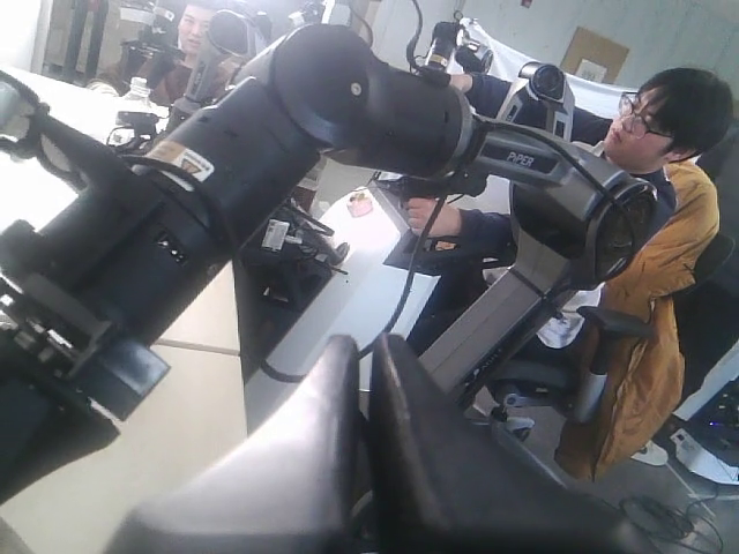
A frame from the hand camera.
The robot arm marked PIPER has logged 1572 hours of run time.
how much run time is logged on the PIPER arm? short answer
1572 hours
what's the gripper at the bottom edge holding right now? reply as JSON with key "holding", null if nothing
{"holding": null}
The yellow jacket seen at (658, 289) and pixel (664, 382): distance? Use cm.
~23.7 cm
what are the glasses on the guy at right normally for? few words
helping someone see clearly
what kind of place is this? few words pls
indoor robotics lab or workshop
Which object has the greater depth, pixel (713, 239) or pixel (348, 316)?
Pixel (713, 239)
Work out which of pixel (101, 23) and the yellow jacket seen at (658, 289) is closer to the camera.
The yellow jacket seen at (658, 289)
